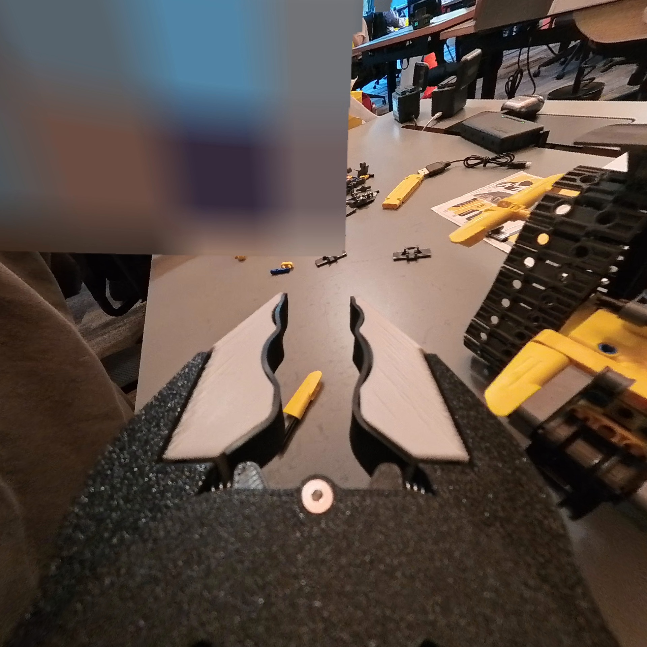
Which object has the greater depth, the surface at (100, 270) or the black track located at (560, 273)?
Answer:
The surface at (100, 270) is more distant.
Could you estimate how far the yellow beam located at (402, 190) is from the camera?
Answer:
380 millimeters, roughly.
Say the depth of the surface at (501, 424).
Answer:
That's 70 millimeters.
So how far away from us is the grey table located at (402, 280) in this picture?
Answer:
About 268 millimeters from the camera.
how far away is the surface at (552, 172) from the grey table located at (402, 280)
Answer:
~253 millimeters
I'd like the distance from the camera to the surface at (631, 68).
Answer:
Maybe 2501 millimeters.
